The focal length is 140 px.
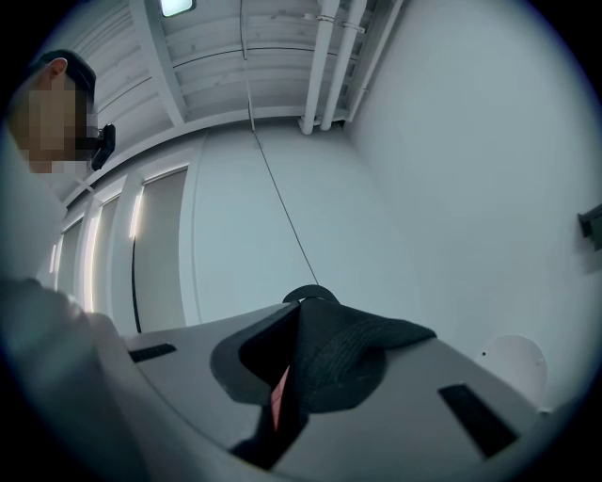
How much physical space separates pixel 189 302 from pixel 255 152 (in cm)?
122.0

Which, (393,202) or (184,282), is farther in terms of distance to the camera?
(393,202)

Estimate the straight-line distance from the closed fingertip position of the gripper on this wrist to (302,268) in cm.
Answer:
73.3

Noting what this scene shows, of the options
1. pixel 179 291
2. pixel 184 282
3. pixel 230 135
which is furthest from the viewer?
pixel 230 135

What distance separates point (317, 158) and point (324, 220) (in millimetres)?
619

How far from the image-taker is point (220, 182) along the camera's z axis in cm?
95.4

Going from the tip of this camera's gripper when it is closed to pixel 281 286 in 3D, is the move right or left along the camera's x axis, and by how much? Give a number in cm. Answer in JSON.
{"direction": "left", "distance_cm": 10.9}

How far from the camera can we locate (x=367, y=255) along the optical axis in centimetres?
91.2

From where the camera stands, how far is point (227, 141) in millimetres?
1117

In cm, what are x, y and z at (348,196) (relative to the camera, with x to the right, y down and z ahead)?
(36.4, -30.9, 106.1)

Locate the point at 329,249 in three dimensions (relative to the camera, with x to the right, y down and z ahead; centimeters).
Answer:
(17.5, 8.5, 88.9)

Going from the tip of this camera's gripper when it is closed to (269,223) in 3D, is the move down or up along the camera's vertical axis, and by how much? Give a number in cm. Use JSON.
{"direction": "up", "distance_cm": 13.1}

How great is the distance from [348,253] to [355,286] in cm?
21.5

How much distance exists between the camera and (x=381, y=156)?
1055mm

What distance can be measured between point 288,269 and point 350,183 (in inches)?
33.79

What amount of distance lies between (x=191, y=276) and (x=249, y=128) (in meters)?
1.454

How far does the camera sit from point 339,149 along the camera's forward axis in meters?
1.264

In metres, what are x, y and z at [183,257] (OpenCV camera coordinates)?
(-0.743, 0.137, 0.735)

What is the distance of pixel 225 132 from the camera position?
1.165 meters

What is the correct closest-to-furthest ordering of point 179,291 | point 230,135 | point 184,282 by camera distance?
point 184,282 → point 179,291 → point 230,135

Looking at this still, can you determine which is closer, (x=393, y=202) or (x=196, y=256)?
(x=196, y=256)

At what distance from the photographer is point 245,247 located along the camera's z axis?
2.702 feet

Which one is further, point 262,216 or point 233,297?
point 262,216

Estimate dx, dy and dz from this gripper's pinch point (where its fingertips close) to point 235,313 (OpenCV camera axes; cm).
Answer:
(-36.4, 37.8, 58.5)

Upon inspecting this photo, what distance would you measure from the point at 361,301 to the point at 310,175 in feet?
3.225

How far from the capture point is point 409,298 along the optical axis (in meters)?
0.844

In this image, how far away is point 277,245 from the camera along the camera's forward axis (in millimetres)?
853
